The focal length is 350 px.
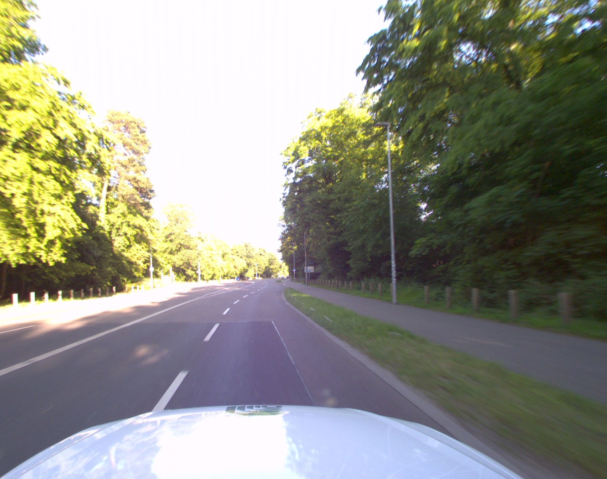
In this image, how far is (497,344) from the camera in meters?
7.52

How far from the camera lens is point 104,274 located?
33.6m

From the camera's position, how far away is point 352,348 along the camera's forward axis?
744 centimetres

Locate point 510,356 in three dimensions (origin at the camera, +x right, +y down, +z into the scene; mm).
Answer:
(3541, 2054, 6540)

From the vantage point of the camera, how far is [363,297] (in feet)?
72.3

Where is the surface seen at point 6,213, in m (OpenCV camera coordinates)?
(-14.72, -1.34, 15.21)

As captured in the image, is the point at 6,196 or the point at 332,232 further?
the point at 332,232

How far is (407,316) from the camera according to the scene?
12330 mm

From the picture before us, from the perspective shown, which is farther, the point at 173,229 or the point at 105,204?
the point at 173,229

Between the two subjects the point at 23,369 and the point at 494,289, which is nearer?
the point at 23,369

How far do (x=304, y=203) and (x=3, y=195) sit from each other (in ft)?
85.4

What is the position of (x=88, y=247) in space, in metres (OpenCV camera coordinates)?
(-22.01, 0.75, 32.33)

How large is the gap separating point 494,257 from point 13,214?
21.9 m

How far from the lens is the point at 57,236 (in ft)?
54.7

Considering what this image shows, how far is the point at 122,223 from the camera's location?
37955mm

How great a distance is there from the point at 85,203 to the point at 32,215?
2012 centimetres

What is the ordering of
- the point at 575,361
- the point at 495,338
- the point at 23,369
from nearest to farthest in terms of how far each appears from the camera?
the point at 23,369
the point at 575,361
the point at 495,338

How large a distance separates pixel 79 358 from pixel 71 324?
5938mm

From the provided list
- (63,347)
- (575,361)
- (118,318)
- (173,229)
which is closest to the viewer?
(575,361)

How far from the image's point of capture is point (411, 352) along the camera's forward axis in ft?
22.3

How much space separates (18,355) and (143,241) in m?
37.8

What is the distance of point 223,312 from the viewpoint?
1463 centimetres

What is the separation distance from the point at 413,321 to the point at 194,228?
65463 millimetres
